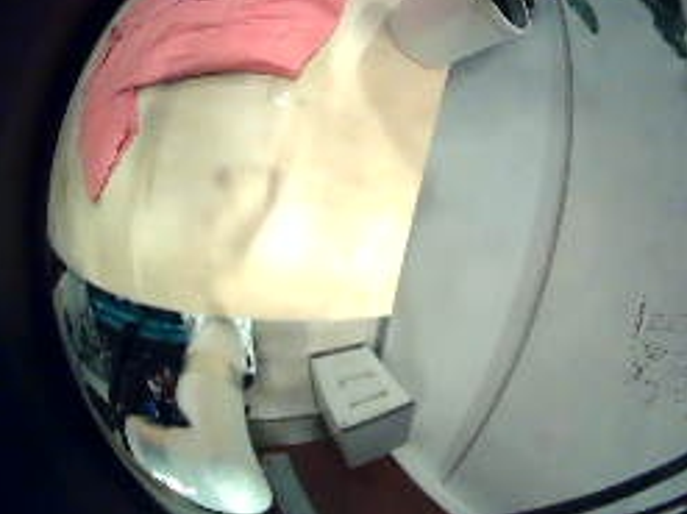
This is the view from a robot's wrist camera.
Which one is deeper in the image, the surface at (610, 223) or the surface at (488, 351)?
Answer:
surface at (488, 351)
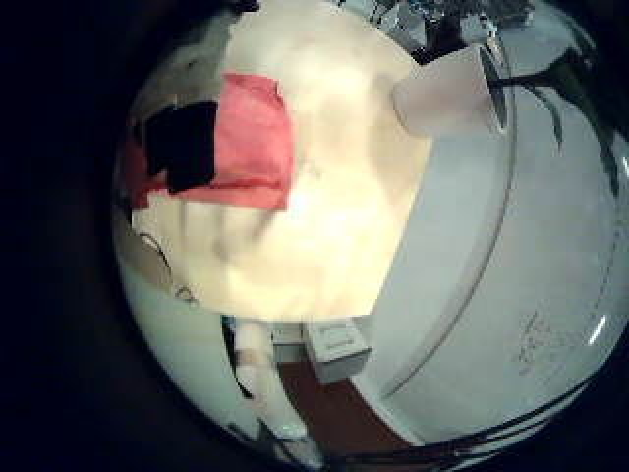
Which one is deeper in the image, the surface at (350, 315) or the surface at (368, 115)?
Answer:
surface at (350, 315)
